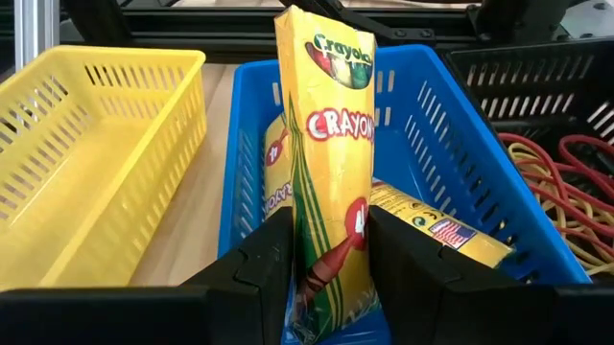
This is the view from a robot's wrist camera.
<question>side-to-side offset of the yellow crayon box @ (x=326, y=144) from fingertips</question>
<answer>Left: 5 millimeters.</answer>
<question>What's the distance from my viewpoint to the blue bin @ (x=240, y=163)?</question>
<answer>138 millimeters.</answer>
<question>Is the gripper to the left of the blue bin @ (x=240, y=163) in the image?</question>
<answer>No.</answer>
